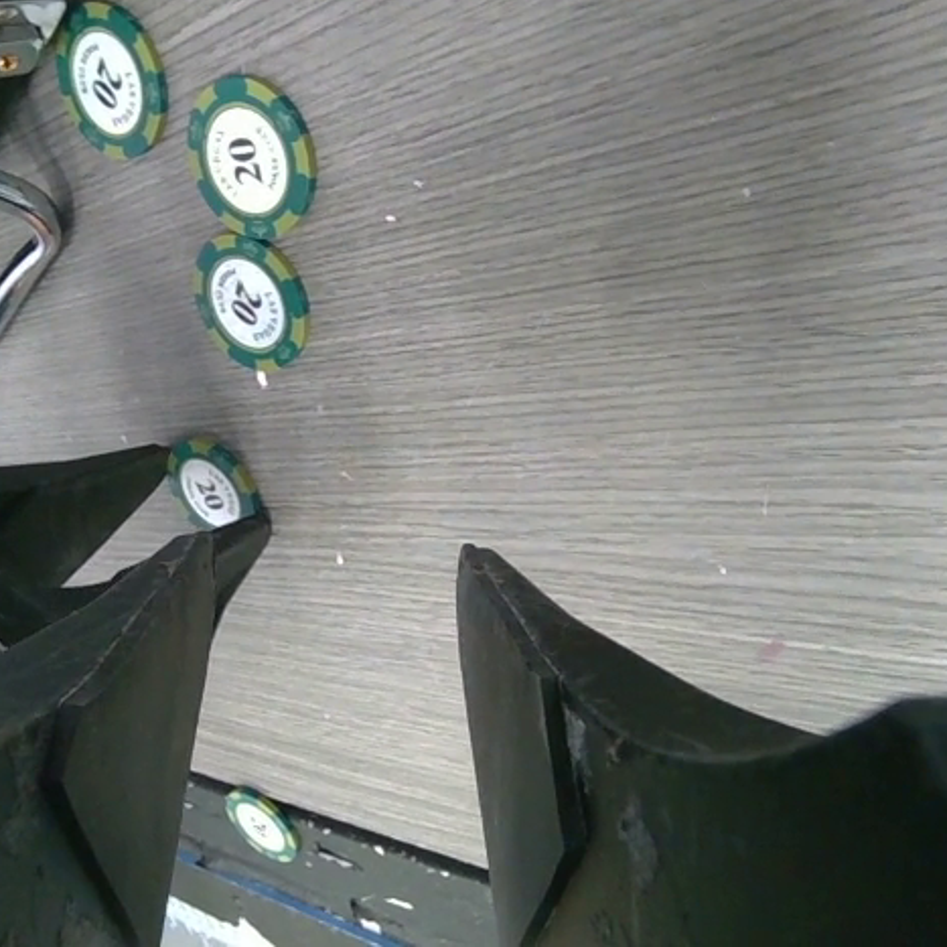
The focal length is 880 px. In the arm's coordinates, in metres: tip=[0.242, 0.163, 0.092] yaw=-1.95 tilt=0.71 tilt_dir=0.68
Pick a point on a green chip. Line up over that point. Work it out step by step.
Green chip: pixel (250, 140)
Where the gripper would land: (541, 389)
Gap right in the image ≈ -0.082 m
Gap up in the image ≈ 0.047 m
Image right, in the arm's axes = (cos(yaw), sin(yaw)) = (cos(-1.95), sin(-1.95)) = (-0.370, -0.929)
Image up, in the arm's axes = (-sin(yaw), cos(yaw)) = (0.929, -0.370)
Move = gap right × image right + gap up × image up = -0.082 × (-0.370, -0.929) + 0.047 × (0.929, -0.370) = (0.074, 0.059) m
Target = tip + move = (0.242, 0.163) + (0.074, 0.059) = (0.316, 0.222) m
Length of the move = √(0.074² + 0.059²) = 0.095 m
Lined up already (within 0.02 m)? 0.095 ≥ 0.02, so no
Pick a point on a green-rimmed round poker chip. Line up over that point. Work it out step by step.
Green-rimmed round poker chip: pixel (250, 297)
Where the gripper would land: (541, 389)
Gap right in the image ≈ -0.086 m
Gap up in the image ≈ 0.005 m
Image right, in the arm's axes = (cos(yaw), sin(yaw)) = (cos(-1.95), sin(-1.95)) = (-0.370, -0.929)
Image up, in the arm's axes = (-sin(yaw), cos(yaw)) = (0.929, -0.370)
Move = gap right × image right + gap up × image up = -0.086 × (-0.370, -0.929) + 0.005 × (0.929, -0.370) = (0.036, 0.078) m
Target = tip + move = (0.242, 0.163) + (0.036, 0.078) = (0.278, 0.241) m
Length of the move = √(0.036² + 0.078²) = 0.086 m
Lined up already (within 0.02 m)? 0.086 ≥ 0.02, so no
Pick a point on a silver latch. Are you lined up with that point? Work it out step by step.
Silver latch: pixel (11, 33)
Where the gripper would land: (541, 389)
Gap right in the image ≈ -0.136 m
Gap up in the image ≈ 0.069 m
Image right, in the arm's axes = (cos(yaw), sin(yaw)) = (cos(-1.95), sin(-1.95)) = (-0.370, -0.929)
Image up, in the arm's axes = (-sin(yaw), cos(yaw)) = (0.929, -0.370)
Move = gap right × image right + gap up × image up = -0.136 × (-0.370, -0.929) + 0.069 × (0.929, -0.370) = (0.114, 0.101) m
Target = tip + move = (0.242, 0.163) + (0.114, 0.101) = (0.356, 0.264) m
Length of the move = √(0.114² + 0.101²) = 0.152 m
Lined up (within 0.02 m)? 0.152 ≥ 0.02, so no
